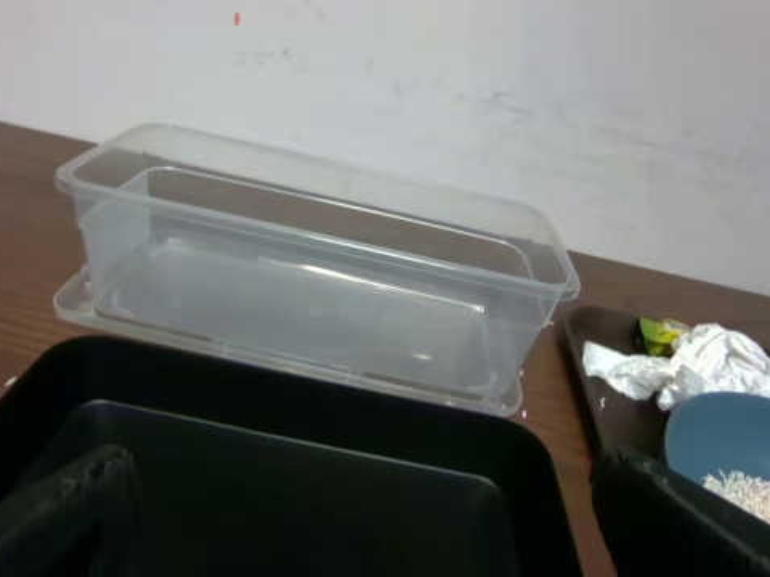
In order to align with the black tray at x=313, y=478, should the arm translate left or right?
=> I'd say left.
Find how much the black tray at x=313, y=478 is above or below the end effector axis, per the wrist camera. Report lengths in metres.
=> Looks like 0.142 m down.
